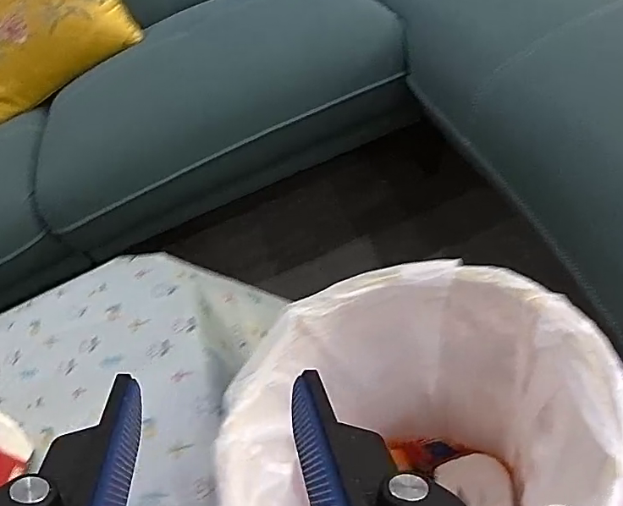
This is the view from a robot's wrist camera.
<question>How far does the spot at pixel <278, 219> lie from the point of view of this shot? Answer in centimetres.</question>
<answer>115.7 cm</answer>
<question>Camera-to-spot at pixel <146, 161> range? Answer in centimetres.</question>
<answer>81.8 cm</answer>
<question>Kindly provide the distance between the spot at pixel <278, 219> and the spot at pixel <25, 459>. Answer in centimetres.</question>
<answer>85.7 cm</answer>
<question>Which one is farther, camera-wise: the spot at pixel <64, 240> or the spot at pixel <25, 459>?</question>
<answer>The spot at pixel <64, 240></answer>
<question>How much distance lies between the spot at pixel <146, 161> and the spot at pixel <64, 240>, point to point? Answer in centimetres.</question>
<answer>21.4 cm</answer>
